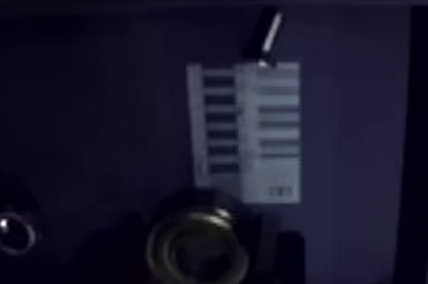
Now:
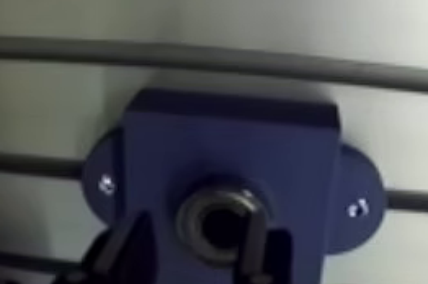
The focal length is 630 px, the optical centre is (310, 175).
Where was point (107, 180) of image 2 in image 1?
out of view
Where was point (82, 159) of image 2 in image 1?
out of view
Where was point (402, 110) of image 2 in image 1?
out of view
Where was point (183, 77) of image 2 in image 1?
out of view
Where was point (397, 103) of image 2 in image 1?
out of view
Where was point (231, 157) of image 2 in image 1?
out of view
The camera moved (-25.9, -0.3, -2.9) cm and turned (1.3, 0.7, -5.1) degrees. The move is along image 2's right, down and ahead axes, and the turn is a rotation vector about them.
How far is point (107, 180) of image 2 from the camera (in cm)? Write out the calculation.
In image 1: out of view, so can't triangulate
Depth: about 23.5 cm
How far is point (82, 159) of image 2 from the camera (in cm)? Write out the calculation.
In image 1: out of view, so can't triangulate
Depth: about 24.1 cm
